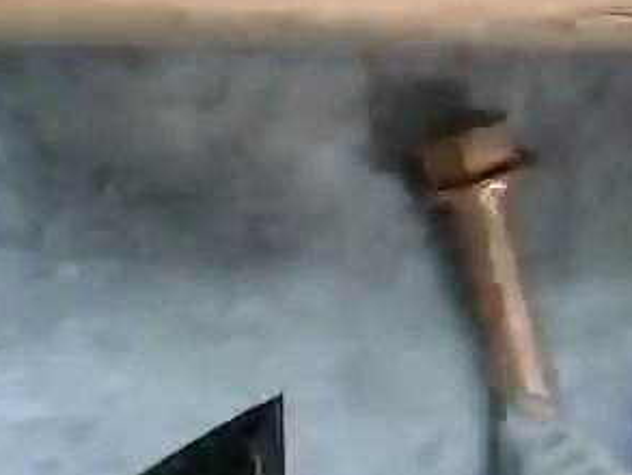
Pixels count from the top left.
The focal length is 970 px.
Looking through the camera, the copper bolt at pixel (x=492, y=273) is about 14.9 cm away.
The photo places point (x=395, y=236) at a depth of 15.6 cm.
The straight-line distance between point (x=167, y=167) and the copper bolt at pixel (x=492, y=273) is 5.3 cm.
